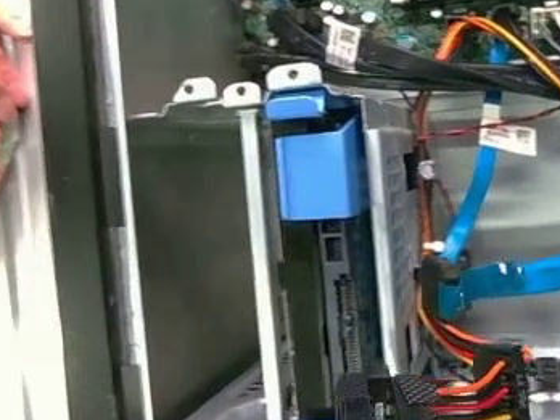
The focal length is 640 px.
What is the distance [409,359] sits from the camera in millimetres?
233

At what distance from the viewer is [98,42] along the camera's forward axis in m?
0.207

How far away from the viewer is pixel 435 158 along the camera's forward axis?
0.333 metres

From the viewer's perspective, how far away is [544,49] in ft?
0.869

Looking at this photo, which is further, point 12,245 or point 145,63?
point 12,245

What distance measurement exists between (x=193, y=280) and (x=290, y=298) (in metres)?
0.083

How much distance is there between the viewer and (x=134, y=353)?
0.215 meters

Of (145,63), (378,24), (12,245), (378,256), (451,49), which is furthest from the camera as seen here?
(12,245)

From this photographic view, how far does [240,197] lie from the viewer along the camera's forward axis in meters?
0.344

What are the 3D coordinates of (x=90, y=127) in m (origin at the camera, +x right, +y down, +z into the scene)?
(-0.059, -0.026, 0.206)

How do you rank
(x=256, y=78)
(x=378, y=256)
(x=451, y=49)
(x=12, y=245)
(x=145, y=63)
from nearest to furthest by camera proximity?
(x=378, y=256)
(x=145, y=63)
(x=451, y=49)
(x=256, y=78)
(x=12, y=245)

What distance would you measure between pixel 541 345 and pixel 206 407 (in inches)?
7.00

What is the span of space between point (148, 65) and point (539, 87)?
0.156 metres

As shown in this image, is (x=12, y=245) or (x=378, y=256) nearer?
(x=378, y=256)

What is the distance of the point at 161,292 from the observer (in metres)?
0.252

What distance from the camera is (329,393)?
0.679 ft

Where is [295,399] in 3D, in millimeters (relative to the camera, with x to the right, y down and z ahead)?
(5, 61, 212)

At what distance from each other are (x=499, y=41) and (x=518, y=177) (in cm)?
8.4

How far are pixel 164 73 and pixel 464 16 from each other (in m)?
0.135

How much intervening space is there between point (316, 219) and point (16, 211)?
30.9cm

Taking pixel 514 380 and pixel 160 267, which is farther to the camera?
pixel 160 267

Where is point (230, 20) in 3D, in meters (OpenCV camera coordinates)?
(-0.025, -0.098, 0.328)

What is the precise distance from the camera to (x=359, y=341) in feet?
0.672
